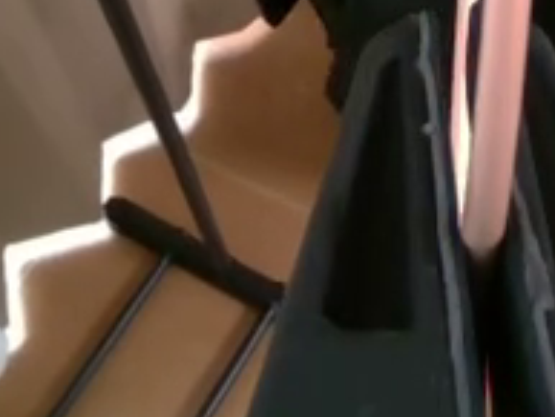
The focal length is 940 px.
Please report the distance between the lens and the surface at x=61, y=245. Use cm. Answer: Depth: 138.1 centimetres.
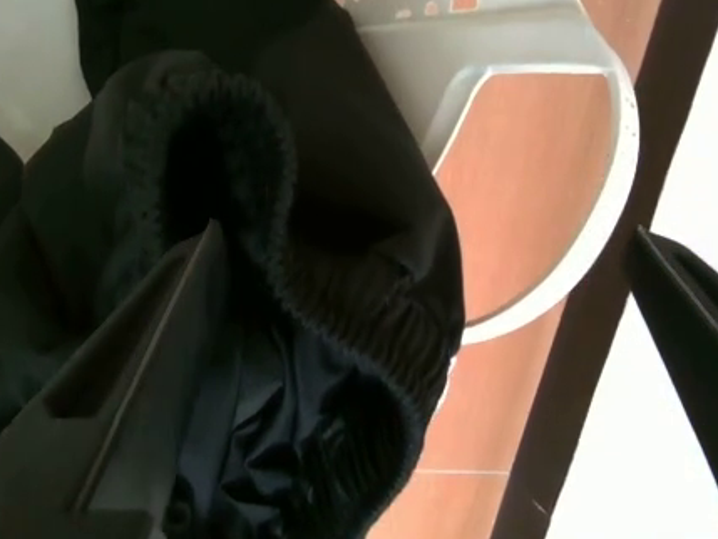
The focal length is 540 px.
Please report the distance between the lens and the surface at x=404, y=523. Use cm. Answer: Depth: 78.4 centimetres.
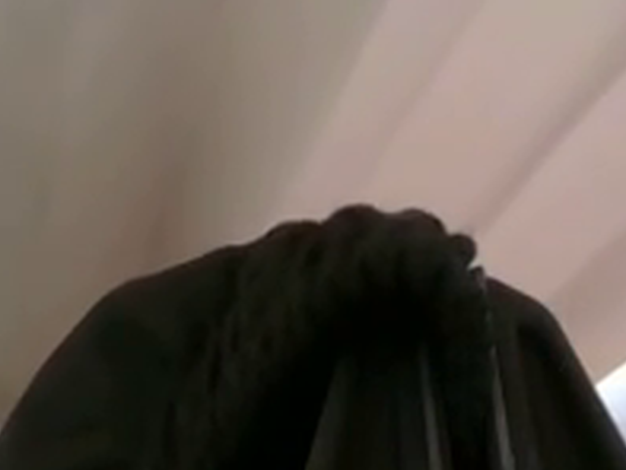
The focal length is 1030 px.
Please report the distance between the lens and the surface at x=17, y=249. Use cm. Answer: Depth: 100.5 centimetres.
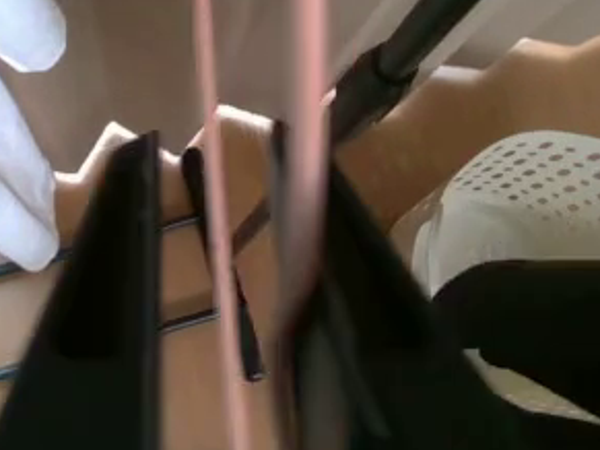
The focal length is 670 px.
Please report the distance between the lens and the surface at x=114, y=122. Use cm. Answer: Depth: 113.6 centimetres.
